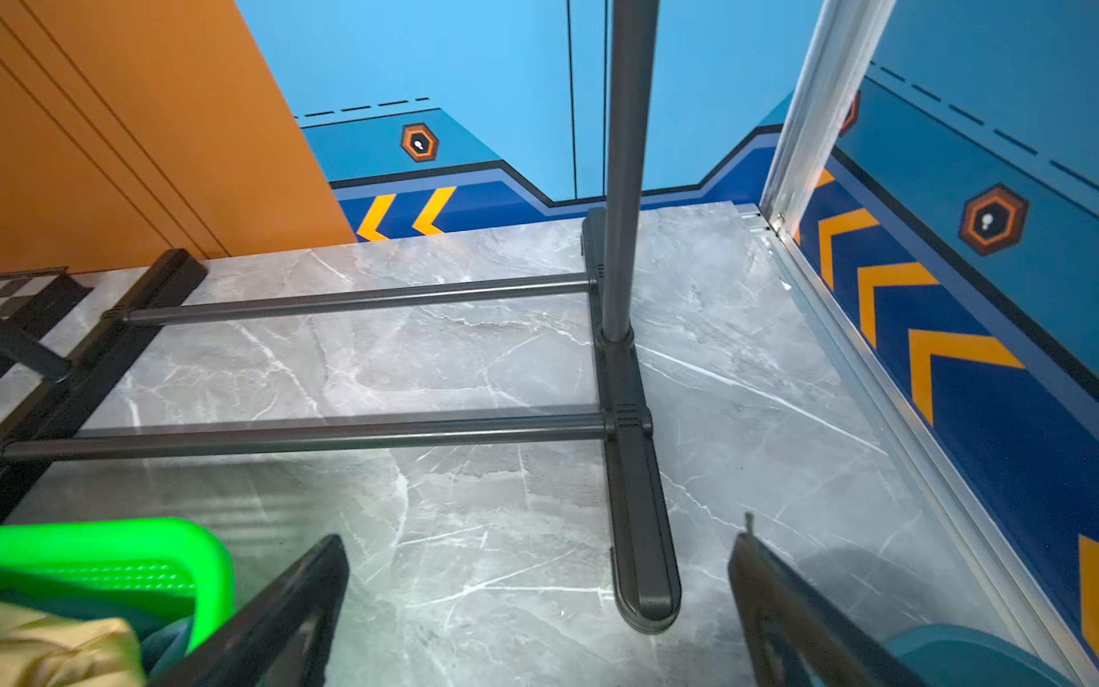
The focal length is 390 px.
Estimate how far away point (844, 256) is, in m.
0.434
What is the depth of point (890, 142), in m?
0.364
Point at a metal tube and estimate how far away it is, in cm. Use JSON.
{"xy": [574, 282], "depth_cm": 40.3}
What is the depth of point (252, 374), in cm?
41.2
